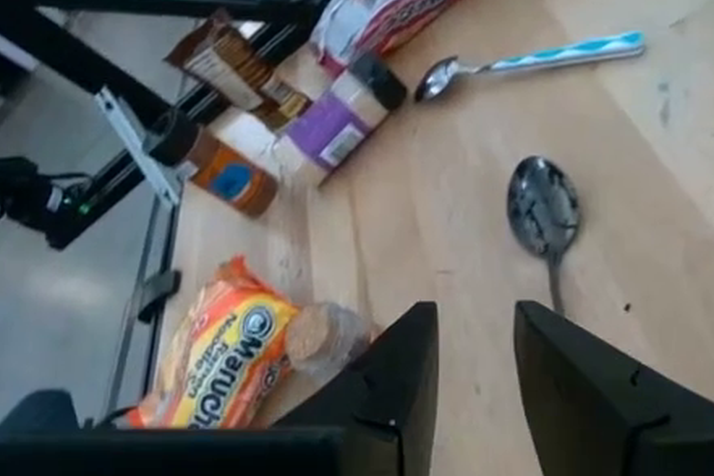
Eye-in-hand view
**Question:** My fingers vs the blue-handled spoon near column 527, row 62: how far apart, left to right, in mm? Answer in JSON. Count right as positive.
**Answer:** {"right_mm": 57}

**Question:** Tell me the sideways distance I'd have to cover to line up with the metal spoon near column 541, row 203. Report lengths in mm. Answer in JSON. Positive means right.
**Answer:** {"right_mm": 50}

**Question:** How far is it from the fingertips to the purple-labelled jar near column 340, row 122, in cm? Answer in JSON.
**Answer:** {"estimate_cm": 31.3}

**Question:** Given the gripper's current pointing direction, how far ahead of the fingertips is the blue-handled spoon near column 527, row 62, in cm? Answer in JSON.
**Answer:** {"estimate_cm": 26.5}

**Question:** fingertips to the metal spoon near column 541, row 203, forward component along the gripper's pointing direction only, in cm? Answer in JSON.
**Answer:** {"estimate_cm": 16.3}

